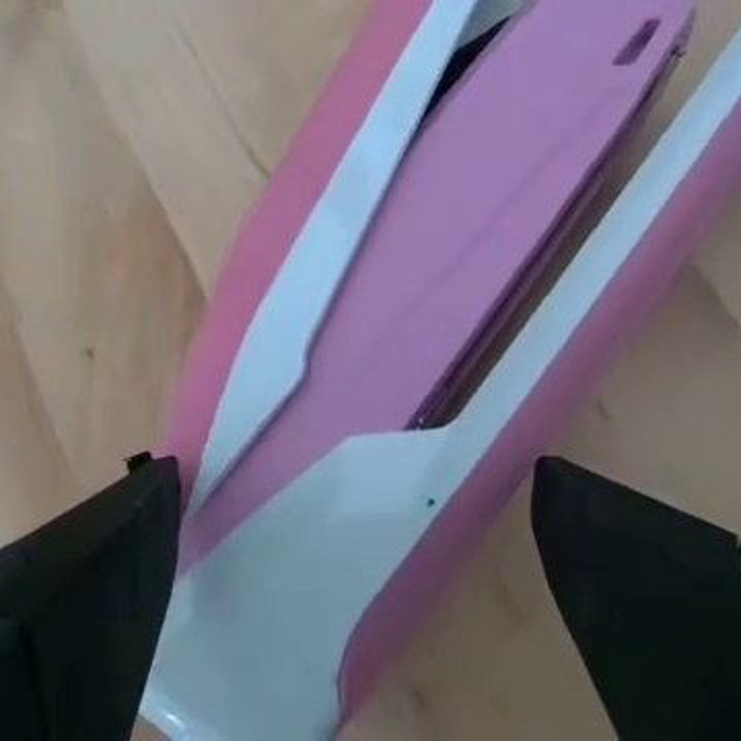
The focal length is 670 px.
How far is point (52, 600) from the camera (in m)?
0.062
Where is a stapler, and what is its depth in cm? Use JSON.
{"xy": [367, 422], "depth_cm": 10.5}
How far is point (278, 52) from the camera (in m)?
0.163
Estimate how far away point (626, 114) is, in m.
0.106
